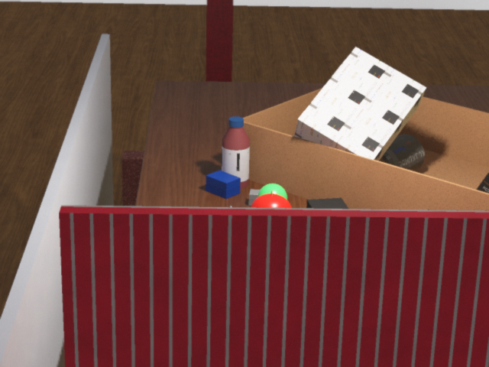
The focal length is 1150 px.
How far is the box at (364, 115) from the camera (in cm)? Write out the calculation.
Actual span ≈ 17.0 cm
Endpoints: (325, 86), (395, 137)
Span in pixels = sqrt((395 - 325)^2 + (137 - 86)^2) = 87 px
Distance from the camera = focal length * actual span / span in pixels = 1150 * 17.0 / 87 = 224.7 cm
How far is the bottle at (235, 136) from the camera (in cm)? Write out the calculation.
Actual span ≈ 11.8 cm
Endpoints: (235, 116), (235, 175)
Span in pixels = 175 - 116 = 59 px
Distance from the camera = focal length * actual span / span in pixels = 1150 * 11.8 / 59 = 230.0 cm
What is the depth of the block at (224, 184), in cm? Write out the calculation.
Actual span ≈ 7.1 cm
Endpoints: (206, 178), (239, 190)
Span in pixels = sqrt((239 - 206)^2 + (190 - 178)^2) = 35 px
Distance from the camera = focal length * actual span / span in pixels = 1150 * 7.1 / 35 = 233.3 cm
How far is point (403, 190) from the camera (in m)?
2.119
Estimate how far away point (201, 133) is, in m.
2.611
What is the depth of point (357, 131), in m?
2.201
